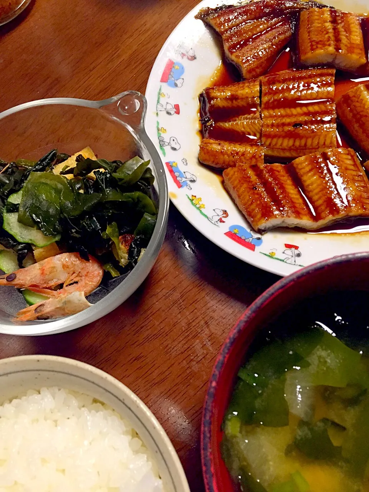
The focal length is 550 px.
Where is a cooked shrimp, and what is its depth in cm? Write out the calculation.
Position in the image: (54, 307)
Edge pixels: (14, 319), (86, 300)
Size in pixels = √((86 - 14)² + (319 - 300)²) = 74 px
True size ≈ 4.4 cm
Distance from the camera = focal length × true size / size in pixels = 550 × 4.4 / 74 = 32.7 cm
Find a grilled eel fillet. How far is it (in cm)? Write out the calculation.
Position in the image: (298, 112)
Edge pixels: (288, 159), (308, 69)
Size in pixels = √((308 - 288)² + (159 - 69)²) = 92 px
True size ≈ 7.1 cm
Distance from the camera = focal length × true size / size in pixels = 550 × 7.1 / 92 = 42.4 cm
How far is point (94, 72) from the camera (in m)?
0.431
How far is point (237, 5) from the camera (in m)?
0.451
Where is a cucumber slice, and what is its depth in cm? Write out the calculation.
Position in the image: (25, 231)
Edge pixels: (2, 217), (50, 243)
Size in pixels = √((50 - 2)² + (243 - 217)²) = 55 px
True size ≈ 3.5 cm
Distance from the camera = focal length × true size / size in pixels = 550 × 3.5 / 55 = 35.0 cm
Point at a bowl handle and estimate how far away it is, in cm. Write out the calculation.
Position in the image: (127, 108)
Edge pixels: (100, 101), (145, 115)
Size in pixels = √((145 - 100)² + (115 - 101)²) = 47 px
True size ≈ 3.1 cm
Distance from the camera = focal length × true size / size in pixels = 550 × 3.1 / 47 = 36.3 cm
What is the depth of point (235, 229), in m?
0.375
